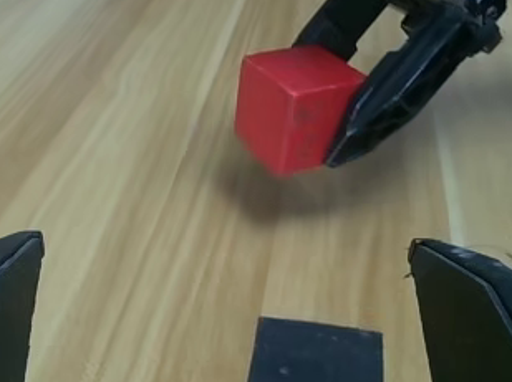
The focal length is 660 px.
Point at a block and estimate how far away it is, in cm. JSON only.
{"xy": [299, 108], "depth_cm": 26.9}
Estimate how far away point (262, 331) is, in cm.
26.2
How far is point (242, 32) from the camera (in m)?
0.51
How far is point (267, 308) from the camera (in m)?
0.27
